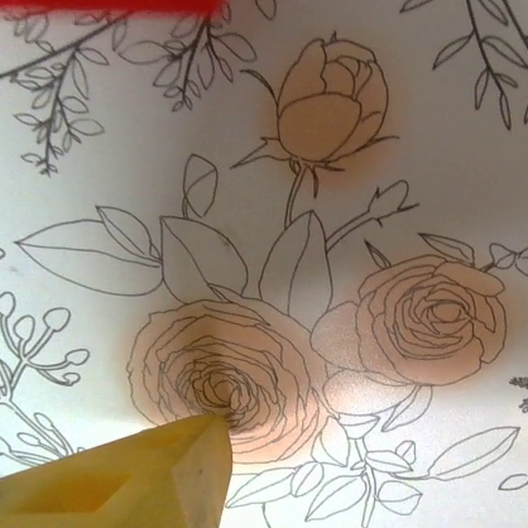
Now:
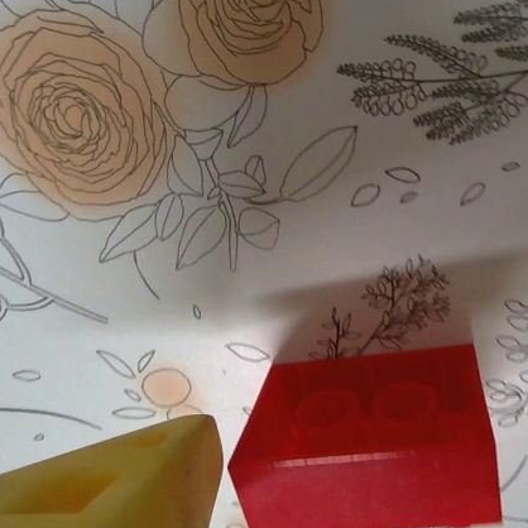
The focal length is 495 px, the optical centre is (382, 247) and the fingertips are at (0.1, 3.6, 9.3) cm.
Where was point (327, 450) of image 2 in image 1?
out of view
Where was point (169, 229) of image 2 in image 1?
[305, 489]
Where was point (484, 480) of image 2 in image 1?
out of view
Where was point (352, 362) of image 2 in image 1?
out of view
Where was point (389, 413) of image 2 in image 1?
out of view
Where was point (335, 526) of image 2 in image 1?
out of view
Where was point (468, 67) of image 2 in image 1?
out of view
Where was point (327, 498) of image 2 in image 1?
out of view
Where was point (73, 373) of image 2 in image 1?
out of view
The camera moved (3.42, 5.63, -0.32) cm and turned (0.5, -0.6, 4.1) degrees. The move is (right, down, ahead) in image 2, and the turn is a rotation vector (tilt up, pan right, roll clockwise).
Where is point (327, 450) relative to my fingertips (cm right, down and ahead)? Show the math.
In image 1: out of view, so can't triangulate
Estimated depth ≈ 8.8 cm
Right of the camera = (x - centre x) · depth / focal length = (327 - 382) · 8.8 / 495 = -1.0 cm
Down from the camera = (y - centre y) · depth / focal length = (450 - 247) · 8.8 / 495 = 3.6 cm
Offset = (right, down, depth) - fingertips = (-1.0, 3.6, 8.8) - (0.1, 3.6, 9.3) = (-1.1, 0.0, -0.5) cm
Between the fingers? yes
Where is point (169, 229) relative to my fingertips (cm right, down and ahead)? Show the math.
In image 1: (305, 489)
Lens distortion: small
Corrected for the turn = (305, 489) rotated by (-0.5, 0.6, -4.1) degrees = (328, 499)
Shift in y = 499 - 229 = 270 px
Pixels from centre = 499 - 247 = 252 px
Depth = (focal length · move down - pixels from centre · move ahead) / shift = (495 · 5.63 - 252 · (-0.32)) / 270 = (2786.85 - (-80.64)) / 270 = 2867.49 / 270 = 10.6 cm
Right of the camera = (x - centre x) · depth / focal length = (169 - 382) · 10.6 / 495 = -4.6 cm
Down from the camera = (y - centre y) · depth / focal length = (229 - 247) · 10.6 / 495 = -0.4 cm
Offset = (right, down, depth) - fingertips = (-4.6, -0.4, 10.6) - (0.1, 3.6, 9.3) = (-4.7, -4.0, 1.3) cm
Between the fingers? no
